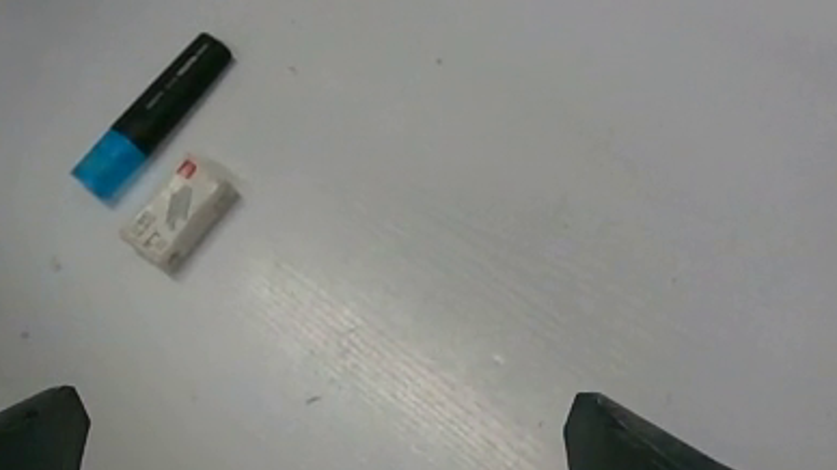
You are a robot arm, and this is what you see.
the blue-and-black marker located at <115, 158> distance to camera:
44 centimeters
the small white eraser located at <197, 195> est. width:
3 centimeters
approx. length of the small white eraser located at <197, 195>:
6 centimeters
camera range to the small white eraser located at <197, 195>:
41 centimeters
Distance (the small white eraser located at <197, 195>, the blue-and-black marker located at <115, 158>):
6 centimeters
